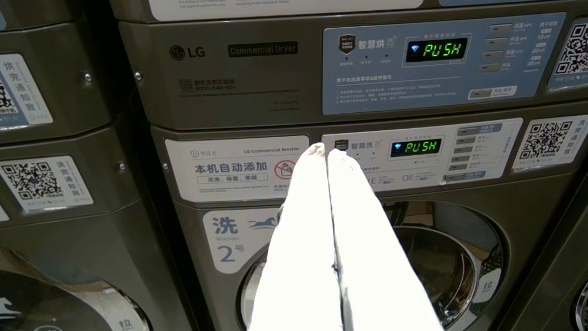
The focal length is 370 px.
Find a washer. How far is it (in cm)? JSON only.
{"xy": [56, 296], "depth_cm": 66.2}
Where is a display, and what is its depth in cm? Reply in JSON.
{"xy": [441, 49], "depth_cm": 42.2}
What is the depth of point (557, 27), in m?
0.420
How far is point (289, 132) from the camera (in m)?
0.472
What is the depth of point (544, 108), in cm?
49.4
